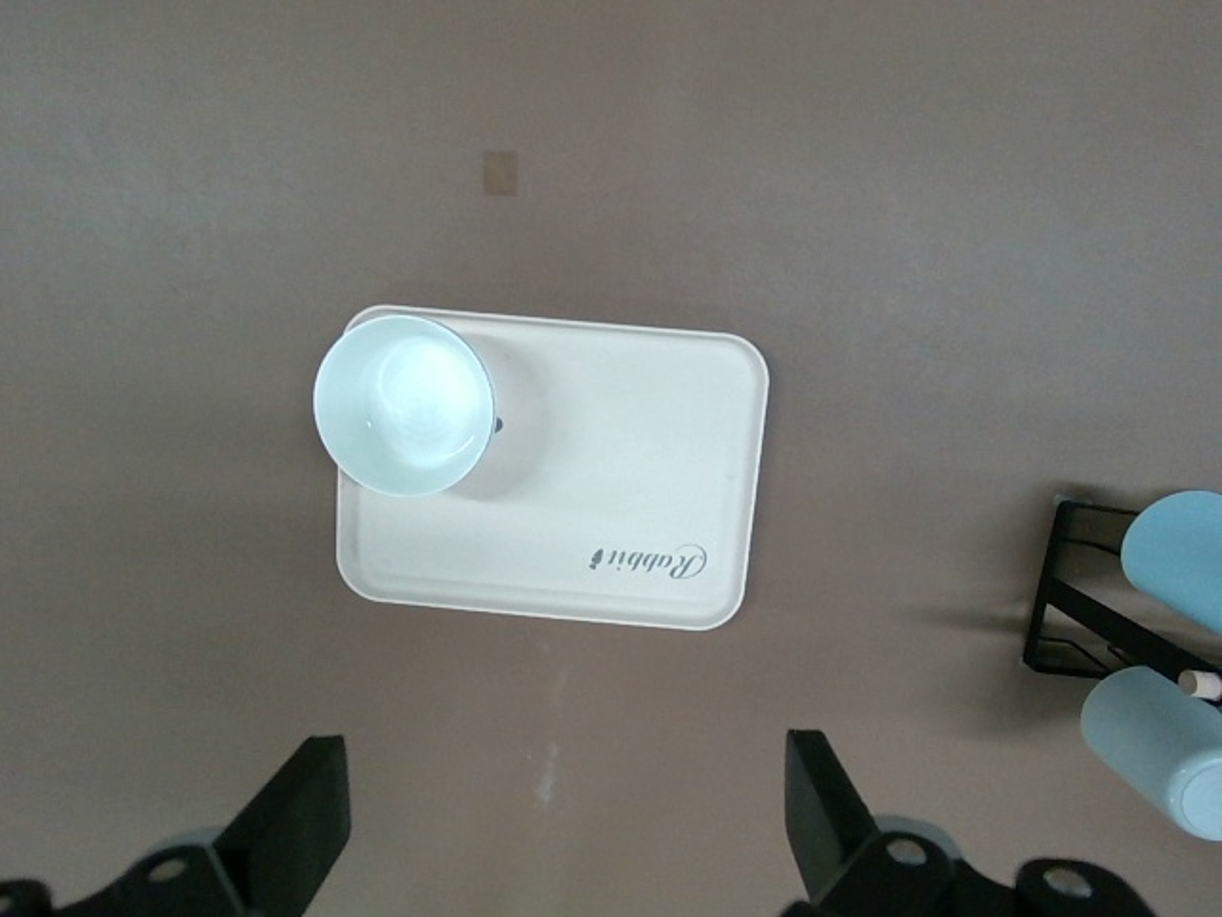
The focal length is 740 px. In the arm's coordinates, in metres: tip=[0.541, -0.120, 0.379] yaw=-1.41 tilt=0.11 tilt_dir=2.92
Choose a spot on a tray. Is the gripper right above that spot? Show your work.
Tray: pixel (631, 480)
Spot straight below the gripper: (624, 452)
Error right in the image: about 0.005 m
Error up in the image: about -0.021 m
Image right, in the arm's axes = (cos(yaw), sin(yaw)) = (cos(-1.41), sin(-1.41)) = (0.160, -0.987)
Image up, in the arm's axes = (-sin(yaw), cos(yaw)) = (0.987, 0.160)
Move = error right * image right + error up * image up = 0.005 * (0.160, -0.987) + (-0.021) * (0.987, 0.160) = (-0.020, -0.008) m
Goal = tip + move = (0.541, -0.120) + (-0.020, -0.008) = (0.521, -0.128) m
Length of the move = sqrt((-0.020)^2 + (-0.008)^2) = 0.022 m
Lined up (within 0.02 m)? 0.022 >= 0.02, so no
